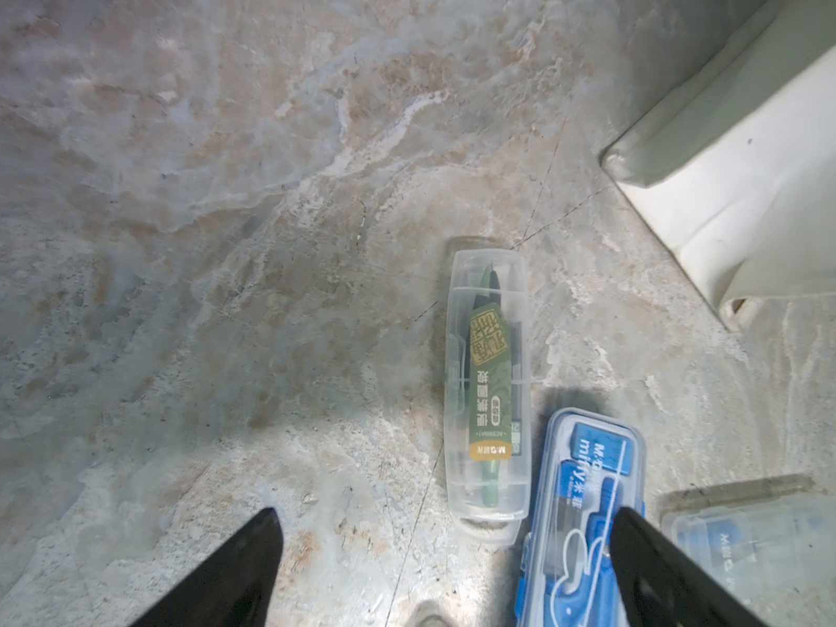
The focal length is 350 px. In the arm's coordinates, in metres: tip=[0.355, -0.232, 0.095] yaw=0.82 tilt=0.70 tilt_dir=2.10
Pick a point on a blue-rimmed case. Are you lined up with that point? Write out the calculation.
Blue-rimmed case: pixel (593, 451)
Where the gripper would land if lowered vertically: (405, 461)
Offset right in the picture ≈ 0.095 m
Offset up in the picture ≈ 0.004 m
Picture right, in the arm's axes = (cos(yaw), sin(yaw)) = (cos(0.82), sin(0.82)) = (0.682, 0.731)
Picture up, in the arm's axes = (-sin(yaw), cos(yaw)) = (-0.731, 0.682)
Move = offset right * picture right + offset up * picture up = 0.095 * (0.682, 0.731) + 0.004 * (-0.731, 0.682) = (0.062, 0.072) m
Target = tip + move = (0.355, -0.232) + (0.062, 0.072) = (0.417, -0.160) m
Length of the move = sqrt(0.062^2 + 0.072^2) = 0.095 m
Lined up (within 0.02 m)? 0.095 >= 0.02, so no
